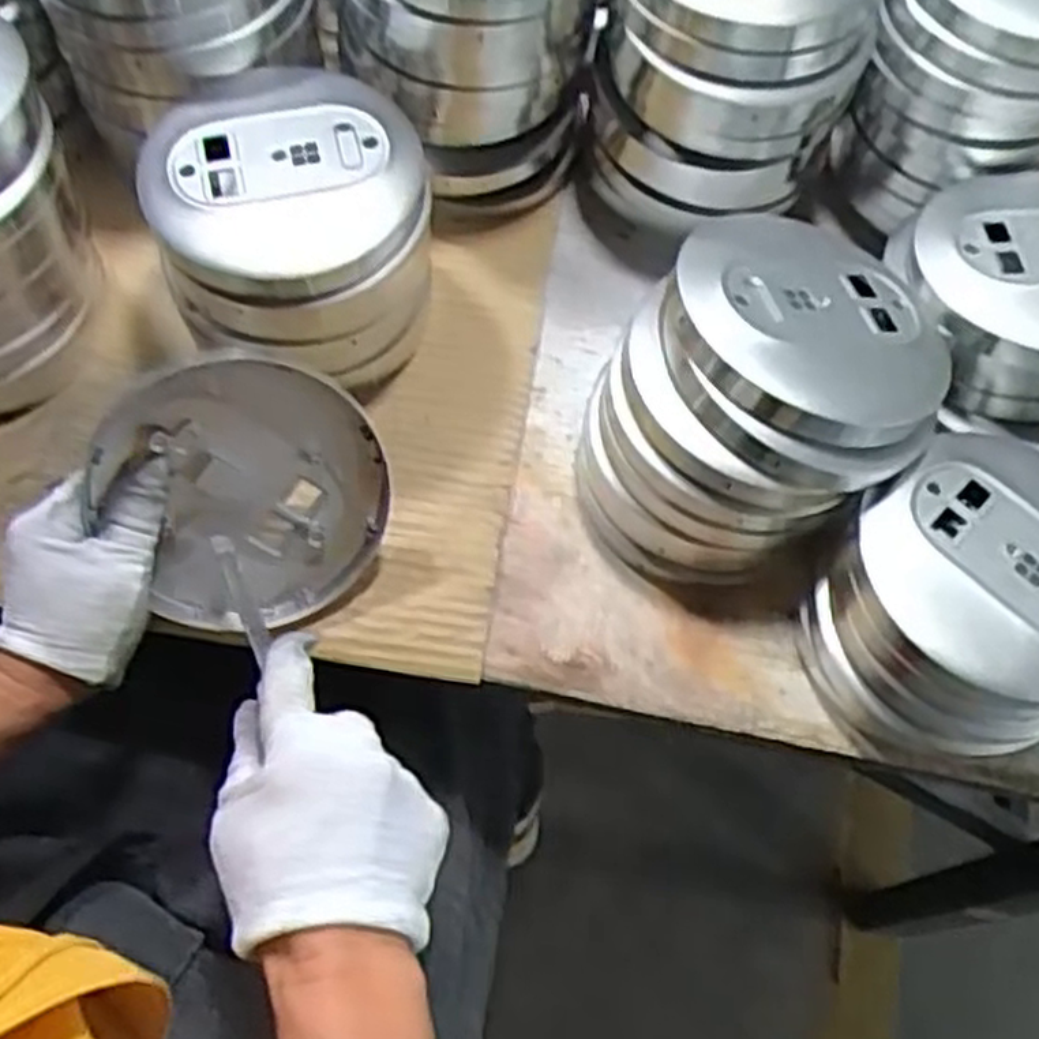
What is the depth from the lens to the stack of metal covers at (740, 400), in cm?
53.6
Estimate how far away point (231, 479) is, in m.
0.505
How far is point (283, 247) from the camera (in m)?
0.508
